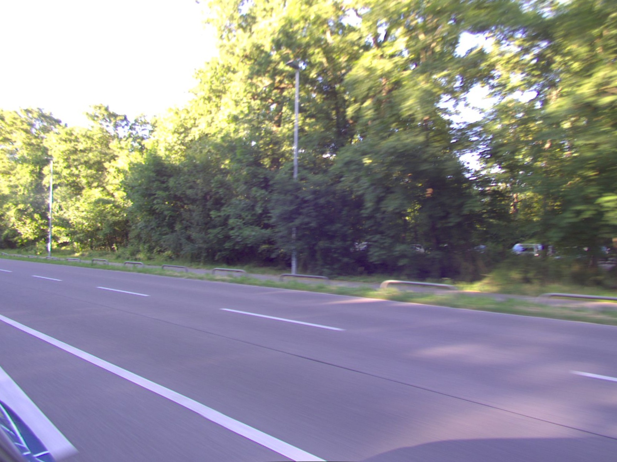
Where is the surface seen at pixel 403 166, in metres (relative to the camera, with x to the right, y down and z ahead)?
(3.29, -2.16, 13.24)

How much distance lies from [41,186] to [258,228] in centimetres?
3398

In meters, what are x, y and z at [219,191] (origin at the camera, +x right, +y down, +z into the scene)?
(-4.52, -1.92, 19.53)

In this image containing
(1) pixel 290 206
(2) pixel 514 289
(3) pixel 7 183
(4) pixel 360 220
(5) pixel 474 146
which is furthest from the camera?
(3) pixel 7 183

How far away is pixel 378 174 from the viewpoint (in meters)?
12.3

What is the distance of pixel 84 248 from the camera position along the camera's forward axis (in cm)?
3494

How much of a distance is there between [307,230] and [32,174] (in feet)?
132

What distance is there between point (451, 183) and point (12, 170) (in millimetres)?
57504

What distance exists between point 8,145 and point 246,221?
181ft

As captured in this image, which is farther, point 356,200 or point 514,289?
point 356,200

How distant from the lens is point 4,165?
50.7m

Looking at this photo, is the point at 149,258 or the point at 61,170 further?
the point at 61,170

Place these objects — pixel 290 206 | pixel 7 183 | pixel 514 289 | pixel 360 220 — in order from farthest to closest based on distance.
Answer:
pixel 7 183
pixel 360 220
pixel 290 206
pixel 514 289

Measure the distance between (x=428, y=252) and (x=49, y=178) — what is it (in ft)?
136

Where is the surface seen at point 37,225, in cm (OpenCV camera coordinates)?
(-2850, -60, 4105)

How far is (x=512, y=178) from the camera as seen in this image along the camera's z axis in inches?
462

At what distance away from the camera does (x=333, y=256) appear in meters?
14.8

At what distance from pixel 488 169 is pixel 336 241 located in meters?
5.90

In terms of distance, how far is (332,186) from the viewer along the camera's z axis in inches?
629

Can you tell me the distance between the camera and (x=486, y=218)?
12.8m

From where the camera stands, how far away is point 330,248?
14546mm

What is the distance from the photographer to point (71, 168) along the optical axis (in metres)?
39.5

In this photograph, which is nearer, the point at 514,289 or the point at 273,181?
the point at 514,289
